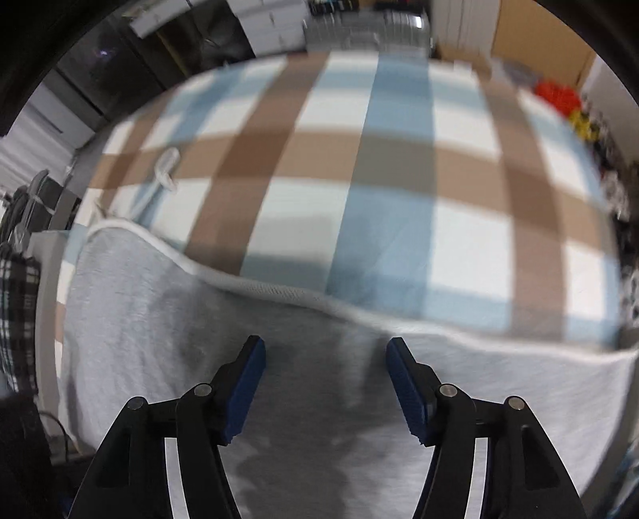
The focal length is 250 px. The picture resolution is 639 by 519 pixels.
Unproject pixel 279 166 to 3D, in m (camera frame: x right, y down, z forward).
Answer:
(-0.036, -0.086, 0.180)

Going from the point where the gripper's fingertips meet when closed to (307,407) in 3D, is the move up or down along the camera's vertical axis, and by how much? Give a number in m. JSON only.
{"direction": "down", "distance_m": 0.041}

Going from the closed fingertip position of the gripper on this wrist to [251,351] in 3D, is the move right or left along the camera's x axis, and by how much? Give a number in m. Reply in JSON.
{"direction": "left", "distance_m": 0.035}

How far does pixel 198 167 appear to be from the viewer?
0.651 feet

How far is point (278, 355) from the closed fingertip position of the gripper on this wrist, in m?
0.033

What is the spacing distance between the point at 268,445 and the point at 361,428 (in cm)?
5.9

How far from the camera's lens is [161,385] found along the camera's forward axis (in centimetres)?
14.5

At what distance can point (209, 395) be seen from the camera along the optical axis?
7.4cm

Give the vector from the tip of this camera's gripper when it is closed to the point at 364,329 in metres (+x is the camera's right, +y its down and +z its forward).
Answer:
(0.022, -0.005, 0.008)

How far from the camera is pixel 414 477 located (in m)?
0.107

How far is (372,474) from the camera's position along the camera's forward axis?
11.2 centimetres

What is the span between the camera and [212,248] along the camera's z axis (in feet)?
0.559

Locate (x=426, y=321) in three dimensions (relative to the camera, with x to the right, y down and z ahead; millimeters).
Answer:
(60, 27, 135)

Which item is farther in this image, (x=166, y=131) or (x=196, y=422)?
(x=166, y=131)

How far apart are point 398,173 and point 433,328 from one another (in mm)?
110

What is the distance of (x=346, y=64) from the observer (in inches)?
8.38

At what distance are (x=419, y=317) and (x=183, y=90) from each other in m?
0.433

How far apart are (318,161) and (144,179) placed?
20.9cm

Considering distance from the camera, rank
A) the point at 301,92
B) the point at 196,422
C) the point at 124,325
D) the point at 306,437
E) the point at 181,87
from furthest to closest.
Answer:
1. the point at 181,87
2. the point at 301,92
3. the point at 124,325
4. the point at 306,437
5. the point at 196,422

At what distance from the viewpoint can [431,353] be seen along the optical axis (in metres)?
0.128

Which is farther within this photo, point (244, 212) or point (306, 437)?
point (244, 212)

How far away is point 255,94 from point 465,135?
0.225 metres

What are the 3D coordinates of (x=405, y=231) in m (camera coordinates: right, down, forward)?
(0.052, -0.028, 0.151)

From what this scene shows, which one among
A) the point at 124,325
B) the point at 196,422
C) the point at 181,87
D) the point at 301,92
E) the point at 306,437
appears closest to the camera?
the point at 196,422

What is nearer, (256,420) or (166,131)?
(256,420)

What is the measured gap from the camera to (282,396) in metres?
0.134

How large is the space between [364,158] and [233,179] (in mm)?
107
